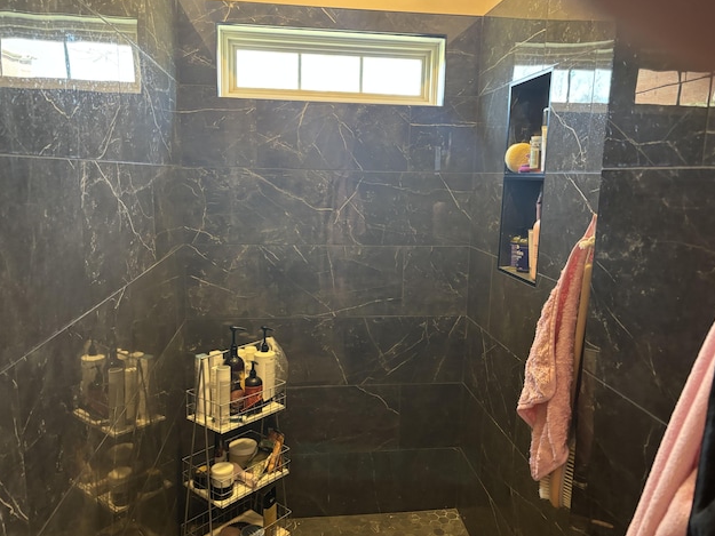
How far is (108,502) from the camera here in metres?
1.45

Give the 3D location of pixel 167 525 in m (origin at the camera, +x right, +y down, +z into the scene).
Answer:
(-0.80, 1.08, 2.21)

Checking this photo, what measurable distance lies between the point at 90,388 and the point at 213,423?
3.12 ft

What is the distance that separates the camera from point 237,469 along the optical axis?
2311mm

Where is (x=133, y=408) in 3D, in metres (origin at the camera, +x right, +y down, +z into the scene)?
(-0.71, 0.44, 1.65)

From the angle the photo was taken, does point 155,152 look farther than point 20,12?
Yes

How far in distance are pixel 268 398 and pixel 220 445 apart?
1.12 feet

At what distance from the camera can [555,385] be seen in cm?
143

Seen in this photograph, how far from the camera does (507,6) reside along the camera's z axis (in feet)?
7.26

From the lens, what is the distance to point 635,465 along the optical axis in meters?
1.01

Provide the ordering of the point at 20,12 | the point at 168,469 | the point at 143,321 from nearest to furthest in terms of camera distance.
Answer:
the point at 20,12 → the point at 143,321 → the point at 168,469

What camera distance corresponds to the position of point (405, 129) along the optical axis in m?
2.55

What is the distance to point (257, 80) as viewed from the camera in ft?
8.36

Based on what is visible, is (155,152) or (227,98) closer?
(155,152)

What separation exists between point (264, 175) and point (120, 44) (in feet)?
3.41

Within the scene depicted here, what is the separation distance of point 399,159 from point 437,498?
1834 mm

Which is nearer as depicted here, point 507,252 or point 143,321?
point 143,321

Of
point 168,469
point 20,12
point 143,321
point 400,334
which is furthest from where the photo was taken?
point 400,334

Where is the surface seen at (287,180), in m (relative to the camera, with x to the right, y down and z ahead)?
(-0.33, -0.42, 2.51)

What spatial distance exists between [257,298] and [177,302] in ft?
1.28

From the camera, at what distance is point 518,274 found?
6.95 feet

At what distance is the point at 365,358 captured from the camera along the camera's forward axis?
2.69 m

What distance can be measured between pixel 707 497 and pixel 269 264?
210 cm
